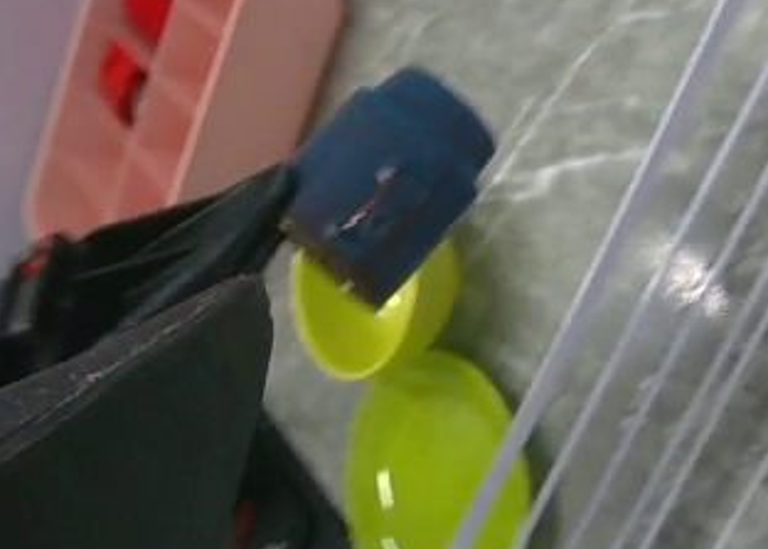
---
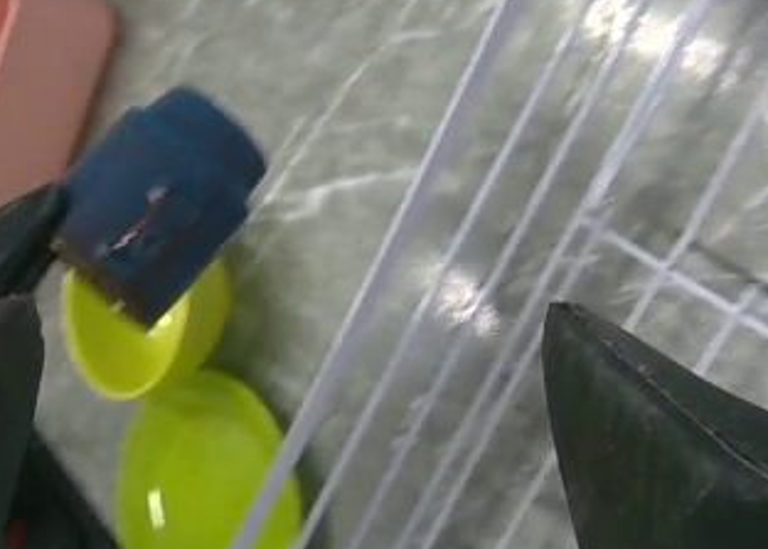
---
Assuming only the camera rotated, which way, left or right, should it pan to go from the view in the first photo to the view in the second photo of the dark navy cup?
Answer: Right
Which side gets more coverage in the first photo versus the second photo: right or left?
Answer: Left
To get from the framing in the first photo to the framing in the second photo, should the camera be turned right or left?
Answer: Right
